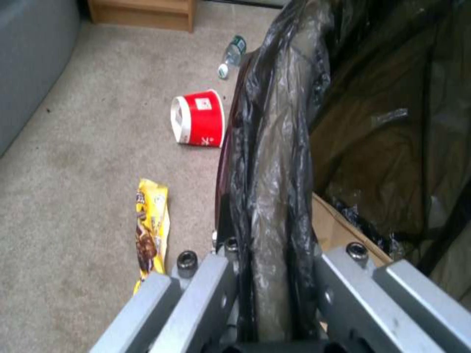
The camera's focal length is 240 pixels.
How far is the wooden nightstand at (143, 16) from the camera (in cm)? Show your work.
Physical size ≈ 42.0 cm
Edge pixels: (91, 16), (194, 16)
Size in the image = 194 − 91 = 103 px
Distance from the camera = focal length × physical size / size in the image = 240 × 42.0 / 103 = 97.9 cm
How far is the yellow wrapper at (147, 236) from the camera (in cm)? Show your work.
Physical size ≈ 6.1 cm
Edge pixels: (136, 236), (167, 236)
Size in the image = 167 − 136 = 31 px
Distance from the camera = focal length × physical size / size in the image = 240 × 6.1 / 31 = 47.2 cm
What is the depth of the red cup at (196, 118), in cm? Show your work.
Physical size ≈ 13.9 cm
Edge pixels: (170, 118), (224, 118)
Size in the image = 224 − 170 = 54 px
Distance from the camera = focal length × physical size / size in the image = 240 × 13.9 / 54 = 61.8 cm
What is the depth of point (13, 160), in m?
0.55
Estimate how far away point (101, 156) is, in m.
0.59
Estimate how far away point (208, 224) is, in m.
0.51
